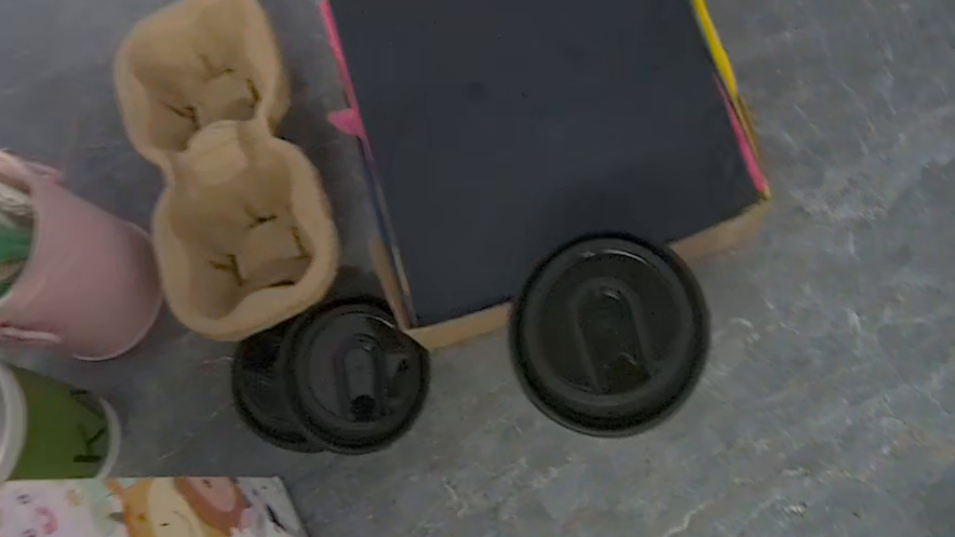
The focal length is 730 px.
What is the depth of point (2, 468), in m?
0.370
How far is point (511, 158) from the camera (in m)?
0.411
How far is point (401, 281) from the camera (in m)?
0.408
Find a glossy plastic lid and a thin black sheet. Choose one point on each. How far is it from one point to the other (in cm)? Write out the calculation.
Glossy plastic lid: pixel (608, 316), depth ~ 32.2 cm
Thin black sheet: pixel (529, 64), depth ~ 41.9 cm
Offset across the image ~ 13.9 cm
Depth offset = 41.9 - 32.2 = 9.7 cm
Total distance = sqrt(offset across the image**2 + depth offset**2) = sqrt(13.9**2 + 9.7**2) = 16.9 cm
